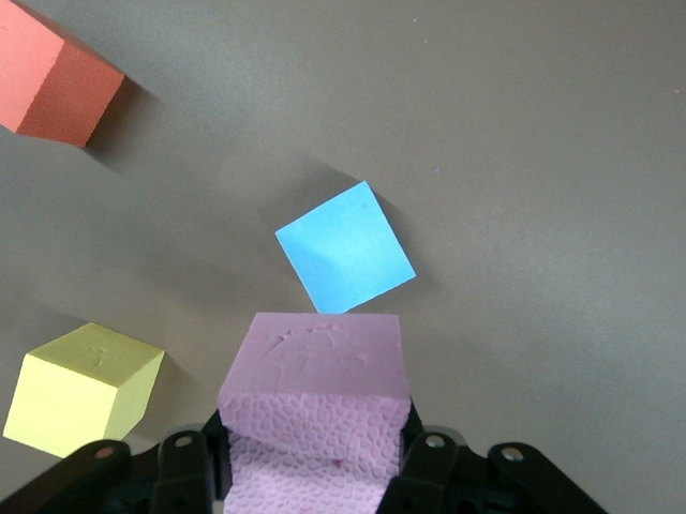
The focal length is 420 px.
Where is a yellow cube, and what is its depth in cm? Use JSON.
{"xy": [84, 387], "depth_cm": 25.2}
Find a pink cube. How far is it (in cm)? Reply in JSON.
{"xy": [313, 412], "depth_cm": 12.7}
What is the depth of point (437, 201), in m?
0.285
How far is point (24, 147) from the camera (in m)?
0.292
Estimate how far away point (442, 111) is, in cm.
27.5
